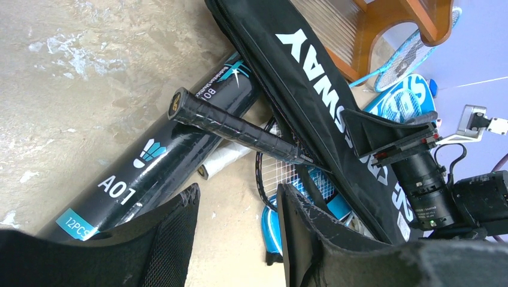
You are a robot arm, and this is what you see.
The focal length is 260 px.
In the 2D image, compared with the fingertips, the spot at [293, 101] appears higher.
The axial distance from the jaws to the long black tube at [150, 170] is 6 cm.
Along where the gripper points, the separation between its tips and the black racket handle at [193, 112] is 9 cm.
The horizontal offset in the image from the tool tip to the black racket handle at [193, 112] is 5 cm left.
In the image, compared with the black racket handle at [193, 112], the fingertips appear lower.
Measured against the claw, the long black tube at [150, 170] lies left.
